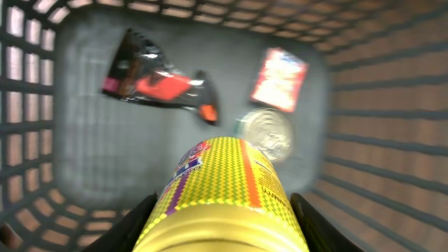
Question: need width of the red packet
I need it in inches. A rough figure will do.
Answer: 2 in.

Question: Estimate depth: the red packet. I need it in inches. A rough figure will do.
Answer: 12 in.

